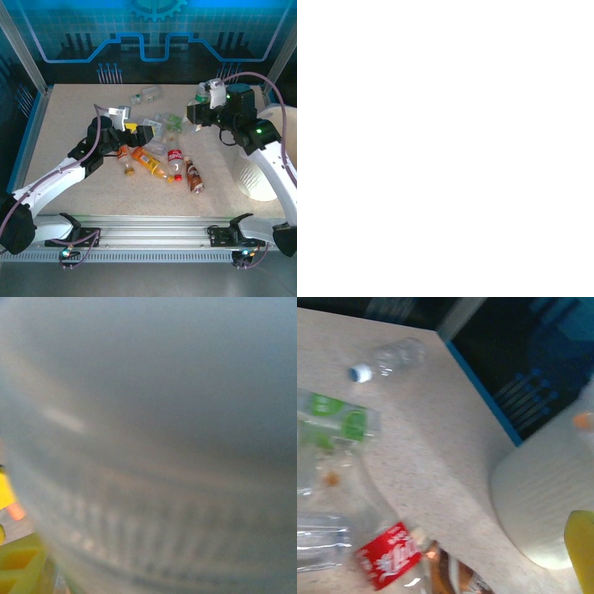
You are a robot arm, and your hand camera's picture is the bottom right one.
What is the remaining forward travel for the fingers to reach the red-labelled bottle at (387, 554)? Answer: 0.122 meters
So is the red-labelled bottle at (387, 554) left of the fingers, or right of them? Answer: left
